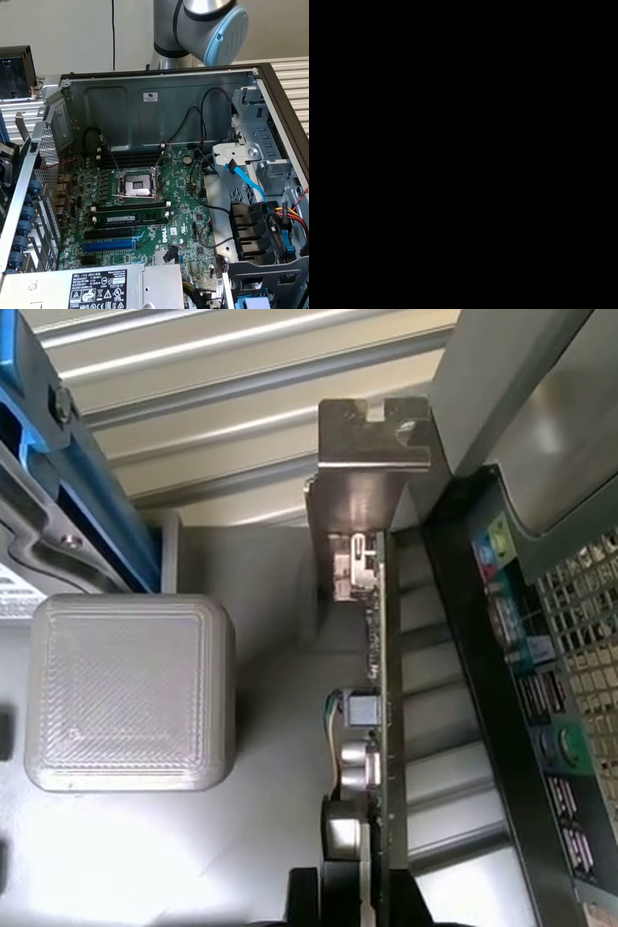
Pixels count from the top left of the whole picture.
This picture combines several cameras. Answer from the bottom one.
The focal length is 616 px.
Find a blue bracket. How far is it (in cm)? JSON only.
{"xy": [41, 406], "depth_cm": 9.5}
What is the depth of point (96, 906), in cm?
21.1
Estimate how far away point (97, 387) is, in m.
0.247
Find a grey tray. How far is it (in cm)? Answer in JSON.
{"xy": [216, 842], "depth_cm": 21.6}
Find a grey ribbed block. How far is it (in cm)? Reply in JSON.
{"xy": [128, 690], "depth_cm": 8.0}
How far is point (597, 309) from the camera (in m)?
0.123
